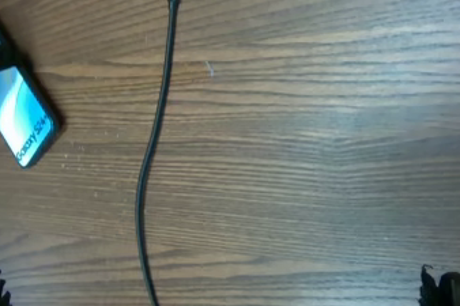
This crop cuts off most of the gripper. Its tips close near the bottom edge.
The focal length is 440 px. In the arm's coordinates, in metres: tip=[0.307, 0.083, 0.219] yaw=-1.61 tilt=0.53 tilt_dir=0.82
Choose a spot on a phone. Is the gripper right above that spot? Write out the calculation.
Phone: pixel (8, 91)
Where the gripper would land: (356, 154)
Error right in the picture ≈ -0.315 m
Error up in the picture ≈ 0.042 m
Picture right, in the arm's axes = (cos(yaw), sin(yaw)) = (cos(-1.61), sin(-1.61)) = (-0.039, -0.999)
Picture up, in the arm's axes = (-sin(yaw), cos(yaw)) = (0.999, -0.039)
Move = error right · picture right + error up · picture up = -0.315 · (-0.039, -0.999) + 0.042 · (0.999, -0.039) = (0.054, 0.313) m
New position = tip + move = (0.307, 0.083) + (0.054, 0.313) = (0.361, 0.396) m
Distance to move = √(0.054² + 0.313²) = 0.318 m
Lined up (within 0.02 m)? 0.318 ≥ 0.02, so no
